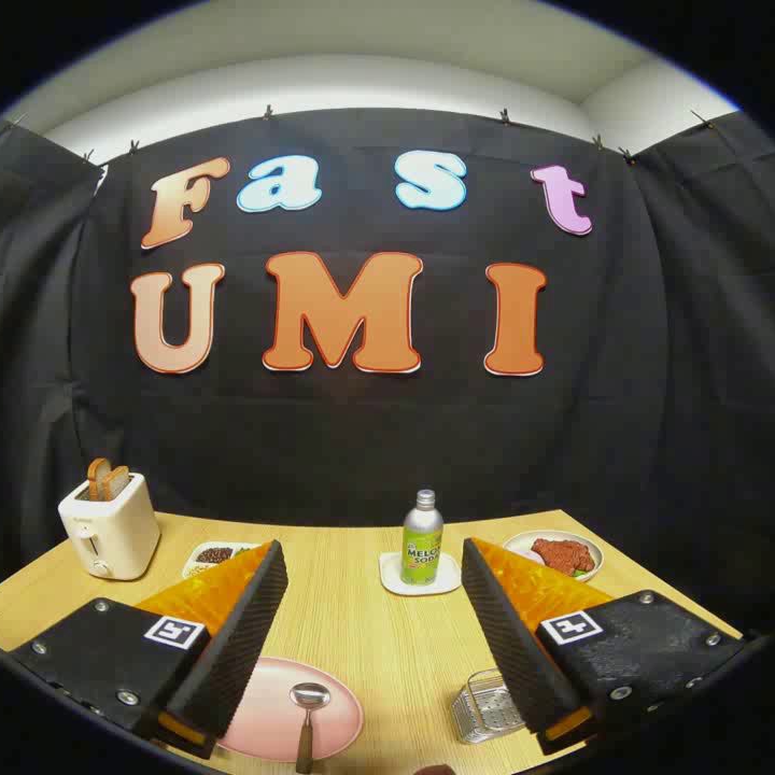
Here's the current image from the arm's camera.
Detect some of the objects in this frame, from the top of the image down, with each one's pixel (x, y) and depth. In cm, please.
1. light blue letter: [283, 182], 71.5 cm
2. light blue letter: [434, 182], 72.1 cm
3. orange letter: [189, 187], 71.5 cm
4. orange letter: [148, 290], 75.7 cm
5. orange letter: [378, 299], 75.1 cm
6. orange letter: [513, 353], 77.5 cm
7. bread slice: [116, 480], 47.3 cm
8. green bottle: [423, 525], 47.1 cm
9. white toaster: [117, 538], 39.6 cm
10. plate of food: [575, 555], 48.4 cm
11. plate of food: [206, 555], 52.5 cm
12. white square dish: [447, 579], 50.4 cm

